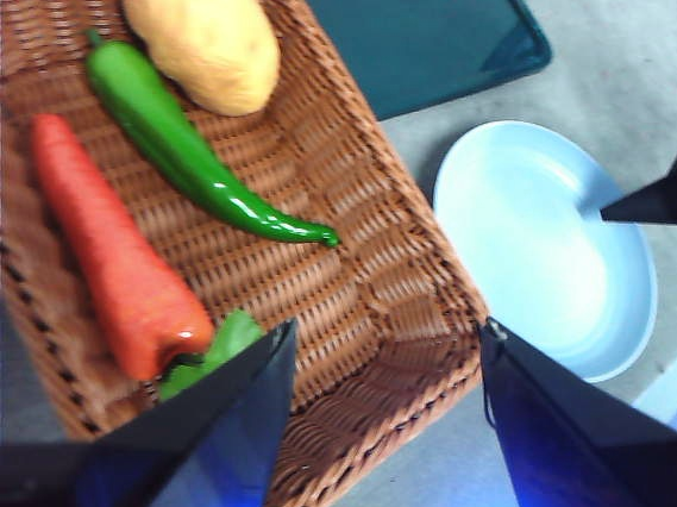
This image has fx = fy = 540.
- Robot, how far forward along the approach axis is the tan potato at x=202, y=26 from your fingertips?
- Something like 0.178 meters.
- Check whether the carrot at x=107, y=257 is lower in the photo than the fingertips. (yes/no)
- No.
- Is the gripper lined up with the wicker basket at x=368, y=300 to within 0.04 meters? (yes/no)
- no
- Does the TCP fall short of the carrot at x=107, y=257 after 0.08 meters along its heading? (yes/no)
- yes
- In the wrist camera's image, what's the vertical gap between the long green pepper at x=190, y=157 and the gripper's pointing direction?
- Looks like 0.007 meters up.
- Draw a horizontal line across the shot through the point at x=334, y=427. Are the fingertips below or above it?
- The fingertips appear above the point at x=334, y=427 in the shot.
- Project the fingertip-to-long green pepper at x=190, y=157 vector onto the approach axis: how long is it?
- Close to 0.162 meters.
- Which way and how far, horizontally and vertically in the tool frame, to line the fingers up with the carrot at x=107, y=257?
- It's 0.125 meters left and 0.025 meters down in the gripper's frame.
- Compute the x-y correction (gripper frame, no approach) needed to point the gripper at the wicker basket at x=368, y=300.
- You'd move 0.013 meters left and 0.085 meters down.
